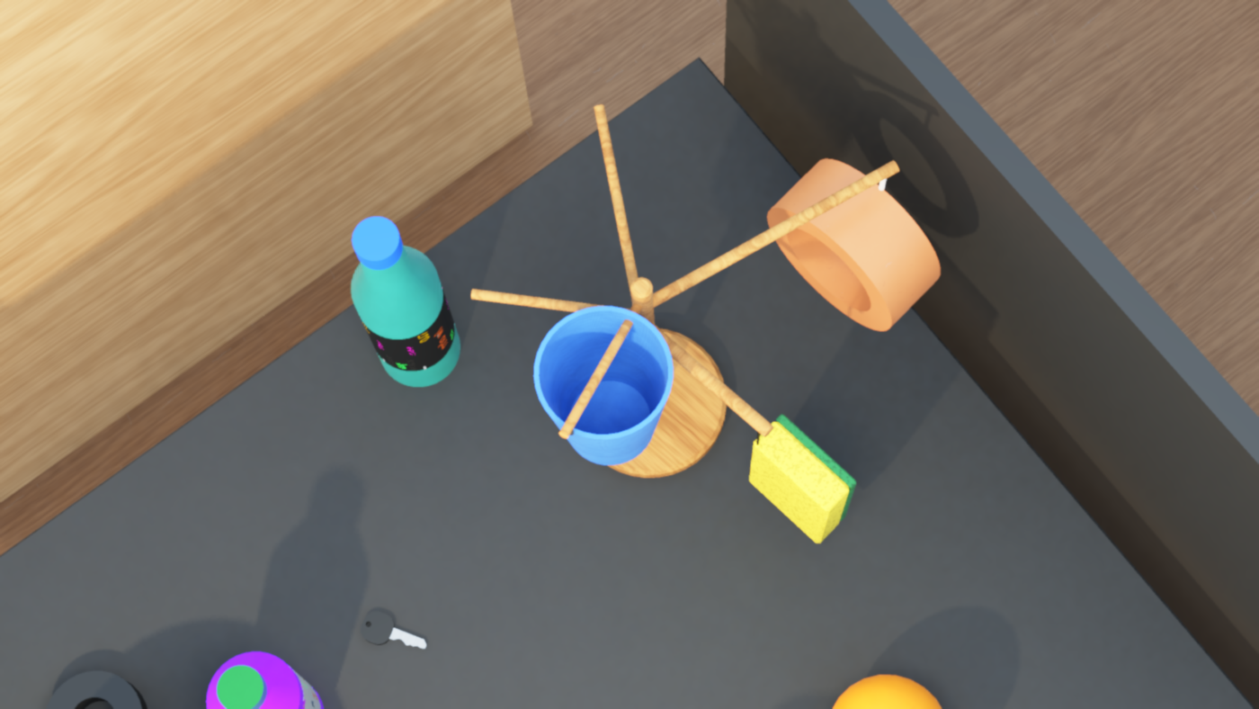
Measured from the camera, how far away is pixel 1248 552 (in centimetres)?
142.1

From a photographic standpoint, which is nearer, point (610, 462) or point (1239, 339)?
point (610, 462)

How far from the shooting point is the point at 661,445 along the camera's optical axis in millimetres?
1551

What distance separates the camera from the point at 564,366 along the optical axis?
1370 mm

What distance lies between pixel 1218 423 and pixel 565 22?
1.290m

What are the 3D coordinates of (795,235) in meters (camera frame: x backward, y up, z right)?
(-1.462, 0.081, 0.112)

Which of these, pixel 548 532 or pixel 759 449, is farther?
pixel 548 532

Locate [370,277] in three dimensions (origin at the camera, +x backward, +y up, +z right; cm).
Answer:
(-140.5, 5.0, -16.9)

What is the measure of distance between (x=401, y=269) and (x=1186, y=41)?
4.352ft

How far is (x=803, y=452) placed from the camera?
4.629ft

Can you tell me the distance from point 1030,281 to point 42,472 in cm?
126.7

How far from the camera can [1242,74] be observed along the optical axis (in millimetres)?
2421

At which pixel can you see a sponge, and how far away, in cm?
(801, 480), 140.6 cm

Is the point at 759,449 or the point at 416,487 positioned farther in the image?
the point at 416,487

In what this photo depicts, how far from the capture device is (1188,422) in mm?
1367

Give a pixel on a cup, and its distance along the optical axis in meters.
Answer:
[619,388], 1.422 meters

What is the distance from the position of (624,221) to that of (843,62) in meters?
0.196

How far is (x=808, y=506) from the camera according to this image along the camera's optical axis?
1.427 m

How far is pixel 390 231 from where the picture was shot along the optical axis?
4.506 feet
